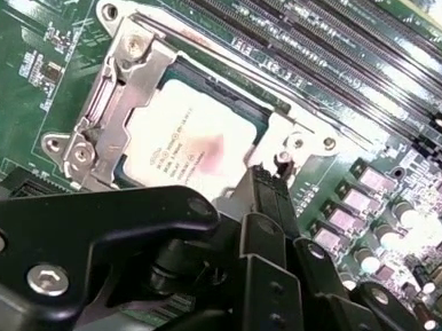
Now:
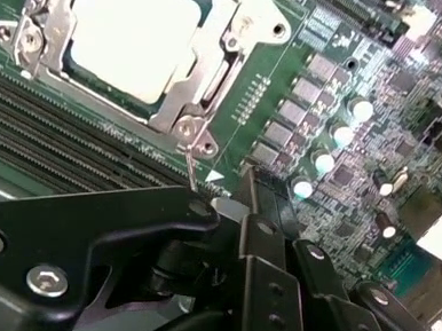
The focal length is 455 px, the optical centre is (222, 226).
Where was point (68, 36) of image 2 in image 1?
[121, 151]
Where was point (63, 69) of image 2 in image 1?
[114, 181]
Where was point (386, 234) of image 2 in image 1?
[427, 326]
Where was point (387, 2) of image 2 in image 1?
[437, 121]
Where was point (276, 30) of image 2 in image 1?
[326, 142]
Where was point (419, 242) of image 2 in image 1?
out of view
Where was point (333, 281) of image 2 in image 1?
on the gripper
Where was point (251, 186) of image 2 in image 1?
on the gripper
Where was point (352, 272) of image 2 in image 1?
out of view
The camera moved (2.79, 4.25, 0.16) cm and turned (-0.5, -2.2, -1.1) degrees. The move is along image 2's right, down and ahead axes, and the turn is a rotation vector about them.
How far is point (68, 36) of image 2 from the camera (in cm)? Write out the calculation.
Match in image 1: (121, 151)
Lens distortion: small
Corrected for the turn = (121, 151) rotated by (0.5, 2.2, 1.1) degrees = (141, 146)
Parallax in y = 146 − 36 = 110 px
Pixels from centre = 146 − 226 = -80 px
Depth = (focal length × move down − pixels from centre × move ahead) ÷ parallax = (455 × 4.25 − (-80) × 0.16) ÷ 110 = (1933.75 − (-12.8)) ÷ 110 = 1946.55 ÷ 110 = 17.7 cm
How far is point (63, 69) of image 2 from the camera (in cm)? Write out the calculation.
Match in image 1: (114, 181)
Lens distortion: small
Corrected for the turn = (114, 181) rotated by (0.5, 2.2, 1.1) degrees = (133, 175)
Parallax in y = 175 − 69 = 106 px
Pixels from centre = 175 − 226 = -51 px
Depth = (focal length × move down − pixels from centre × move ahead) ÷ parallax = (455 × 4.25 − (-51) × 0.16) ÷ 106 = (1933.75 − (-8.16)) ÷ 106 = 1941.91 ÷ 106 = 18.3 cm
